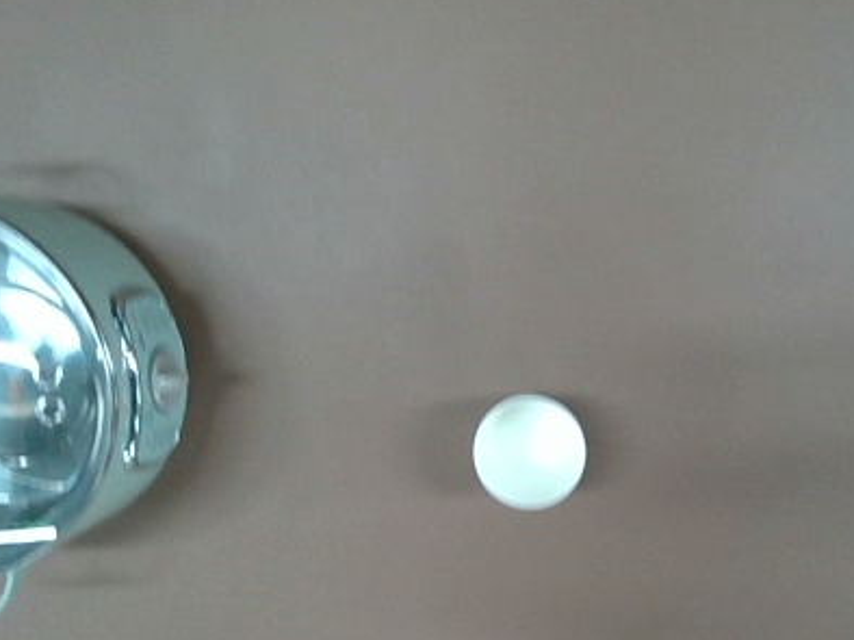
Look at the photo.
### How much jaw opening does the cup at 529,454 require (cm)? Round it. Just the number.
8

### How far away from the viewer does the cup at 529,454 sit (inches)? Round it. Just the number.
23

